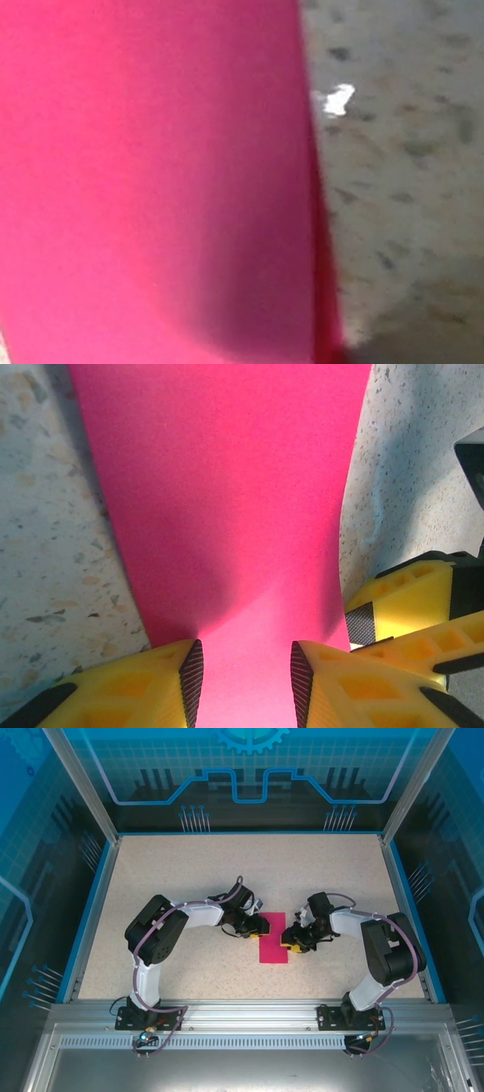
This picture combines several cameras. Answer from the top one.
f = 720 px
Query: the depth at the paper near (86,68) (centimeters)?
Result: Depth: 9.7 cm.
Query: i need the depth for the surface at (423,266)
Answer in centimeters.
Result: The depth is 7.5 cm.
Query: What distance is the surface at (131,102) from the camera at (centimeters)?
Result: Somewhere near 9.4 cm.
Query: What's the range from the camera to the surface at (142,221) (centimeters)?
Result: Close to 10.8 cm.
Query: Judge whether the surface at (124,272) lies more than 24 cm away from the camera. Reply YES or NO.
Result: NO
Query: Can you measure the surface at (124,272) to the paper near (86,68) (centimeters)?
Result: roughly 3.9 cm
